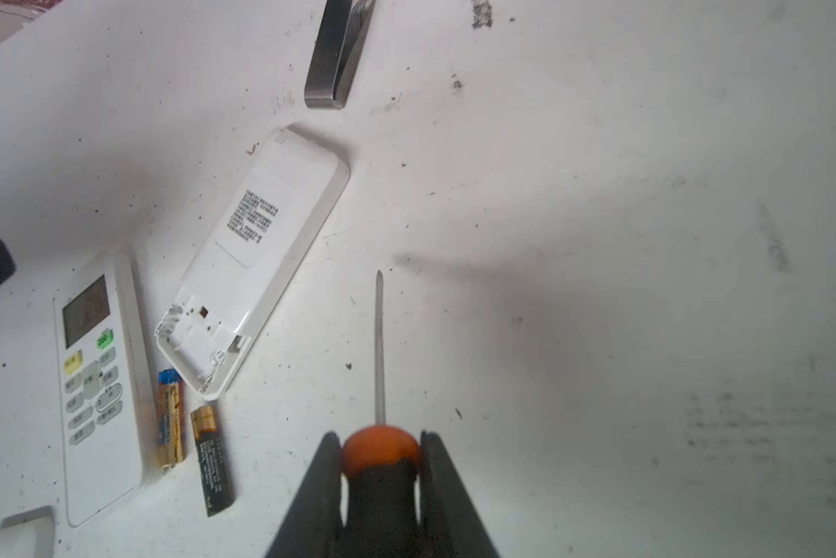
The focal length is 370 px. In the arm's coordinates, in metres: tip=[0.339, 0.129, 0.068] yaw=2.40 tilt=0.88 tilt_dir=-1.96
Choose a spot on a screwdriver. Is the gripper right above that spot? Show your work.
Screwdriver: pixel (381, 452)
Going straight down, the gripper lands at: (377, 451)
Offset right in the image ≈ 0.006 m
Offset up in the image ≈ 0.002 m
Image right, in the arm's axes = (cos(yaw), sin(yaw)) = (cos(2.40), sin(2.40)) = (-0.737, 0.675)
Image up, in the arm's axes = (-sin(yaw), cos(yaw)) = (-0.675, -0.737)
Move = offset right × image right + offset up × image up = 0.006 × (-0.737, 0.675) + 0.002 × (-0.675, -0.737) = (-0.006, 0.003) m
Target = tip + move = (0.339, 0.129) + (-0.006, 0.003) = (0.333, 0.132) m
Length of the move = √((-0.006)² + 0.003²) = 0.007 m
Lined up (within 0.02 m)? 0.007 < 0.02, so yes
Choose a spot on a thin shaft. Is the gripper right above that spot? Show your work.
Thin shaft: pixel (378, 283)
Going straight down, the gripper lands at: (377, 451)
Offset right in the image ≈ -0.023 m
Offset up in the image ≈ 0.055 m
Image right, in the arm's axes = (cos(yaw), sin(yaw)) = (cos(2.40), sin(2.40)) = (-0.737, 0.675)
Image up, in the arm's axes = (-sin(yaw), cos(yaw)) = (-0.675, -0.737)
Move = offset right × image right + offset up × image up = -0.023 × (-0.737, 0.675) + 0.055 × (-0.675, -0.737) = (-0.020, -0.056) m
Target = tip + move = (0.339, 0.129) + (-0.020, -0.056) = (0.319, 0.073) m
Length of the move = √((-0.020)² + (-0.056)²) = 0.059 m
Lined up (within 0.02 m)? 0.059 ≥ 0.02, so no
